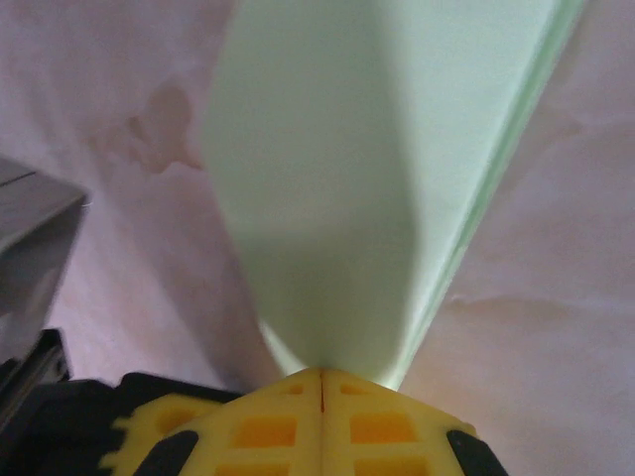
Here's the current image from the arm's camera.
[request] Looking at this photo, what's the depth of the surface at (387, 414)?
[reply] 7.1 cm
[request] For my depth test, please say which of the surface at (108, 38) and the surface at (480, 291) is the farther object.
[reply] the surface at (108, 38)
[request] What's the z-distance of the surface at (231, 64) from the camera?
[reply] 10.1 cm
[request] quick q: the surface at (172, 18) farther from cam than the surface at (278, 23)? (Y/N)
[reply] Y
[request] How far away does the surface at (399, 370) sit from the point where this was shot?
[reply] 9.2 cm
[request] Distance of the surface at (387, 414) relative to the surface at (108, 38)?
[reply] 14.7 cm
